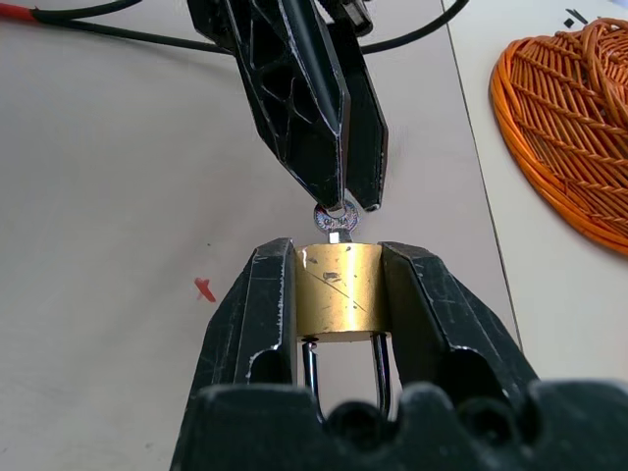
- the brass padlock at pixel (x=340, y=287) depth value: 3.8 in
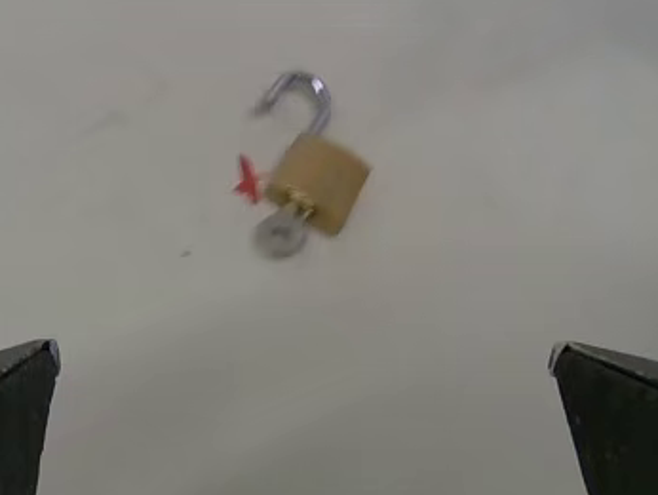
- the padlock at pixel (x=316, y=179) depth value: 8.4 in
